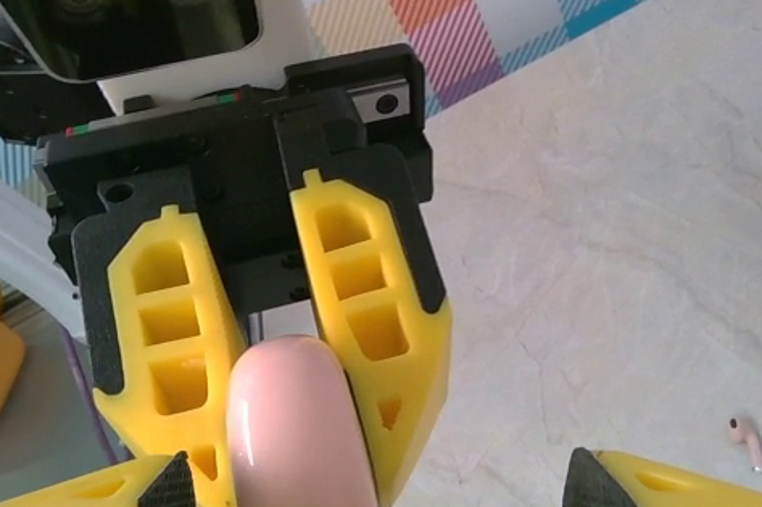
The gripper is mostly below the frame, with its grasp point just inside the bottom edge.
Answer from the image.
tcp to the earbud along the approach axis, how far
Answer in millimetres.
222 mm.
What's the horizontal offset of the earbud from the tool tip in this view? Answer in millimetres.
Right 221 mm.
